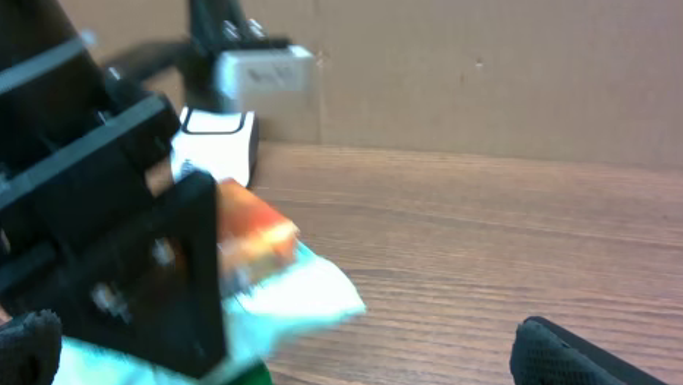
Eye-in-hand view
(1) Find the distance between the point at (129, 256) and the camera.
Solution: about 5.1 in
(2) Which one's nearer, the teal pack at (300, 299) or the point at (341, 374)?
Solution: the teal pack at (300, 299)
(3) Please tell me the depth of the cardboard wall at (484, 22) as seen from the camera.
Solution: about 21.2 in
(4) How far apart, point to point, are the orange pack at (256, 229) and the cardboard wall at (484, 22)?
Solution: about 17.5 in
(5) What depth would a depth sensor at the camera report for the orange pack at (256, 229)?
Solution: about 7.8 in
(6) Distance of the point at (617, 50) from the lens?
Solution: about 20.8 in
(7) How much is the distance from the point at (129, 256) to the teal pack at (300, 299)?
Solution: about 3.4 in
